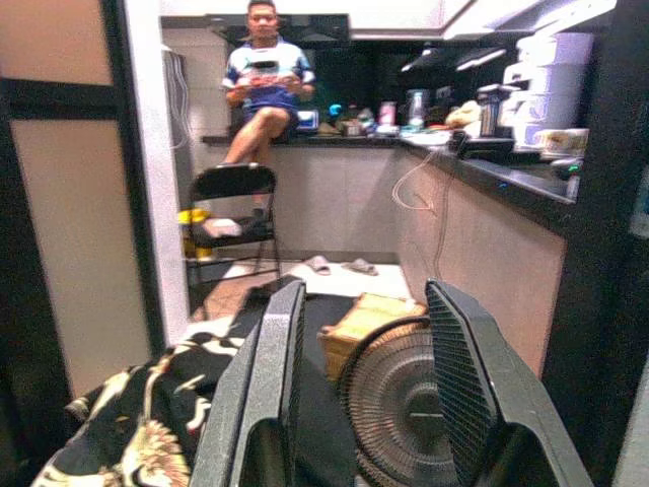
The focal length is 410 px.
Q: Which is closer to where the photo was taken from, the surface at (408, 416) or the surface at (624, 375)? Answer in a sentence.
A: In the comparison between the surface at (408, 416) and the surface at (624, 375), the closer to the camera is the surface at (624, 375).
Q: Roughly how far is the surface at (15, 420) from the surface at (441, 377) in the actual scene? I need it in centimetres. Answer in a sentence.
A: The surface at (15, 420) and the surface at (441, 377) sit about 65.0cm from each other.
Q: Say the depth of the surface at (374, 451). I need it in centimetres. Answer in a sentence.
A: Seen from the camera, the surface at (374, 451) lies at a depth of 71.3cm.
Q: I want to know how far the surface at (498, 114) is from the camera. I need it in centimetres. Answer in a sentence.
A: In this image, the depth of the surface at (498, 114) is roughly 169.4cm.
